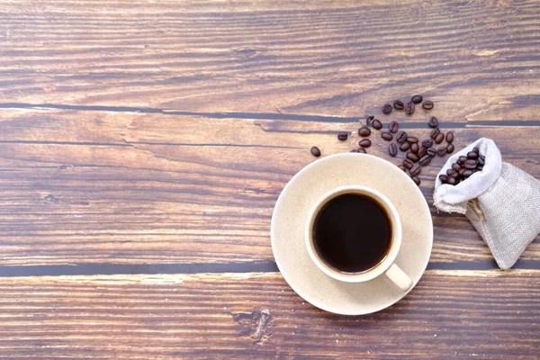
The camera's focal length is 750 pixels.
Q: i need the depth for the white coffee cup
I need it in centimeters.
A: 66.3 cm.
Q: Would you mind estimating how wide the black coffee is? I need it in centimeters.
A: 7.1 cm.
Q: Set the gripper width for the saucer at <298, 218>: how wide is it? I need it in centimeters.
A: 14.8 cm.
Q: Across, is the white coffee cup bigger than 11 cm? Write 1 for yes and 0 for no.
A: 0
